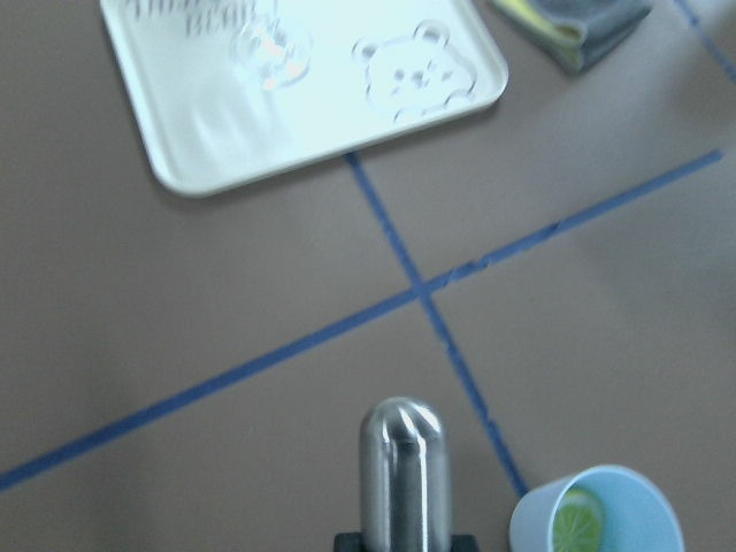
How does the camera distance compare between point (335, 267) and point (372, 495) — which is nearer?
point (372, 495)

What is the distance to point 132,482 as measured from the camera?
338mm

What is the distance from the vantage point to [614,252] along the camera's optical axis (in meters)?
0.446

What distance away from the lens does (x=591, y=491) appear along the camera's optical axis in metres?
0.335

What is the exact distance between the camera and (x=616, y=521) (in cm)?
33.0

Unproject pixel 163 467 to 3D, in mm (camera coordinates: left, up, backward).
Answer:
(131, -121, -343)

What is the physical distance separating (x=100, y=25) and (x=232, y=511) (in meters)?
0.405

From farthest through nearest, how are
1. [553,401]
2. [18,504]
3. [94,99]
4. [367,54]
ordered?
[367,54] > [94,99] > [553,401] > [18,504]

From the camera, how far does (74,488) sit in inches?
13.06

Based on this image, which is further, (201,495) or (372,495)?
(201,495)

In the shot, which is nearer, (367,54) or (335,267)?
(335,267)

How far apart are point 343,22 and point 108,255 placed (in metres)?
0.290

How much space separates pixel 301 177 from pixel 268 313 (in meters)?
0.116

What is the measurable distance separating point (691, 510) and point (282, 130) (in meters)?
0.421

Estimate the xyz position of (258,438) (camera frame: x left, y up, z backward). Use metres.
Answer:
(0.074, -0.107, -0.357)

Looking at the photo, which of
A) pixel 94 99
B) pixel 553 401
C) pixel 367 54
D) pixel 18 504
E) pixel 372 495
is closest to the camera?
pixel 372 495

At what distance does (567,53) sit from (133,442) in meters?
0.489

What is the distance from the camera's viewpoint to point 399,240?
0.423 meters

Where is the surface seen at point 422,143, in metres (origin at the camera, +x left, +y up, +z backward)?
(-0.046, 0.116, -0.457)

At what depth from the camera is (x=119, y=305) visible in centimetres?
37.6

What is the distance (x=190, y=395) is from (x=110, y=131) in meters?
0.219

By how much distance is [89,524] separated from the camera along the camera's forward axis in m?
0.326

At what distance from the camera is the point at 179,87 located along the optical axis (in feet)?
1.447
